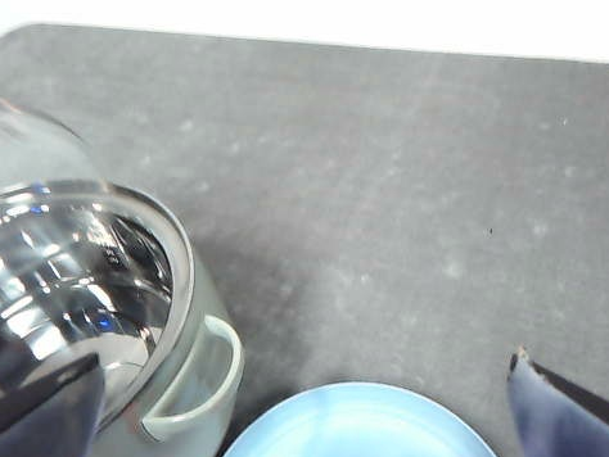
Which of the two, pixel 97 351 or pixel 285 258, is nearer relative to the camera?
pixel 97 351

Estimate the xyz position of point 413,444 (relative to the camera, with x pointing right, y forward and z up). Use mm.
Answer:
(73, 384, -146)

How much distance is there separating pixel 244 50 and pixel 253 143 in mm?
203

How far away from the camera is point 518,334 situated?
43.5 centimetres

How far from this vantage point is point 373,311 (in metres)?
0.470

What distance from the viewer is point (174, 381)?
312 mm

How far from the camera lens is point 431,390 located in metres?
0.415

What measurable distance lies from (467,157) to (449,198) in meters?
0.062

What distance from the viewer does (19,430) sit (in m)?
0.093

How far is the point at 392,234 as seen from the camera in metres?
0.525

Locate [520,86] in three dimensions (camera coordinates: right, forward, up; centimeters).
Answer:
(23.8, 64.7, 15.6)

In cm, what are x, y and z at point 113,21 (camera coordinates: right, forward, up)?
(-28.5, 88.9, 31.0)

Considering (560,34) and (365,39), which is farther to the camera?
(365,39)

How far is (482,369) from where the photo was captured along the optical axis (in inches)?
16.54

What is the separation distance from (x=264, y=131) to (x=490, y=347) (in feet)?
1.165

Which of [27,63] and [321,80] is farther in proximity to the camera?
[27,63]

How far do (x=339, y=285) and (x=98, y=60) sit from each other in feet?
1.766

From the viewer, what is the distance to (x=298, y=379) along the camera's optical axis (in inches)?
17.15

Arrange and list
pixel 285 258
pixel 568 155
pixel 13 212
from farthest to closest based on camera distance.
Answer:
pixel 568 155, pixel 285 258, pixel 13 212

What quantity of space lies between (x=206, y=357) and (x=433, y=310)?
205mm

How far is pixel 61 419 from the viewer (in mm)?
105

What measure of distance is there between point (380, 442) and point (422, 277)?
0.150 metres

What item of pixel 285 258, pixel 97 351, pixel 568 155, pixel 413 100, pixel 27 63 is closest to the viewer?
pixel 97 351
